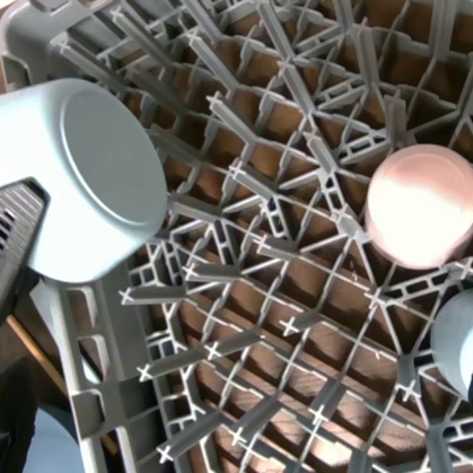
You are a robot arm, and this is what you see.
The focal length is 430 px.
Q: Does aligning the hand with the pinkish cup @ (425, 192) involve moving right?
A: yes
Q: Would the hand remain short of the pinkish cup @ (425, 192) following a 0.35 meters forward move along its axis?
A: no
